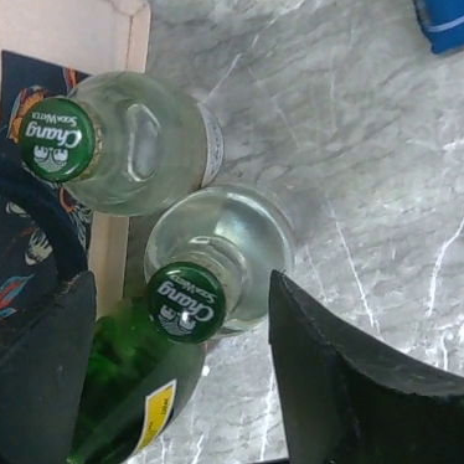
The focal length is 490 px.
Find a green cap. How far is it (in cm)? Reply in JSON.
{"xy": [185, 298], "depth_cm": 15.2}
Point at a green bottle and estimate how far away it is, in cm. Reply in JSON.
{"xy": [142, 376], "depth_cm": 23.0}
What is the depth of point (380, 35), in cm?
28.4
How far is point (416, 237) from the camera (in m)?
0.295
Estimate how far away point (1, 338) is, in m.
0.093
